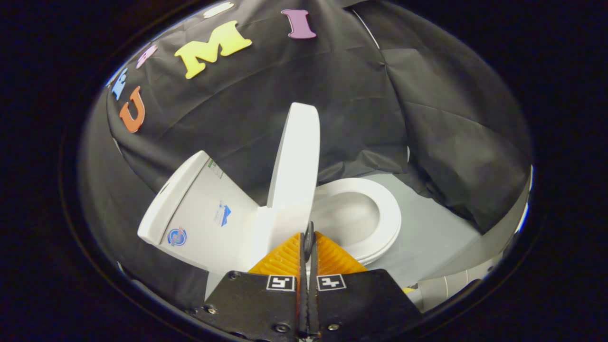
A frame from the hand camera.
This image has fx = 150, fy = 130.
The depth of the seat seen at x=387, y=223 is 369 mm.
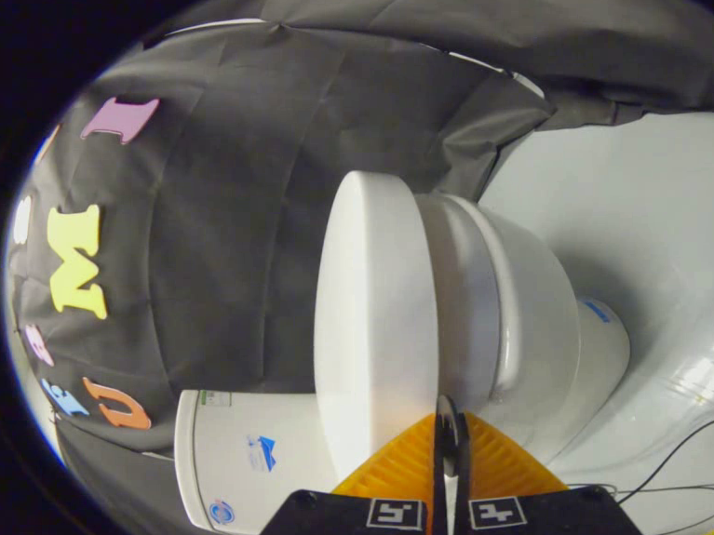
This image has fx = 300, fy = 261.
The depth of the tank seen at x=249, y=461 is 391 mm.
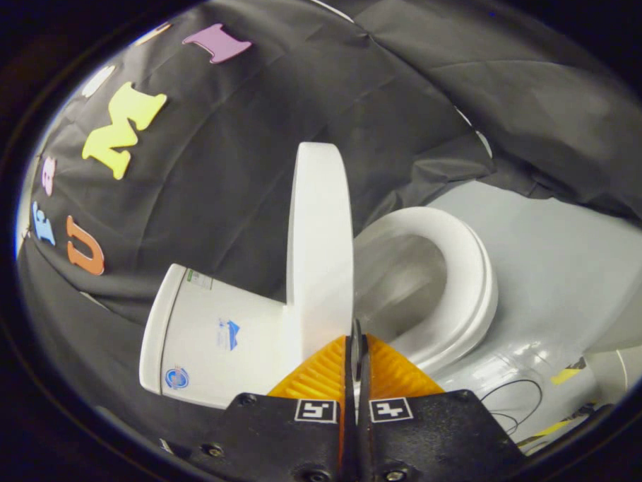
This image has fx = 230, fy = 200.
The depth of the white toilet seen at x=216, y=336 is 407 mm.
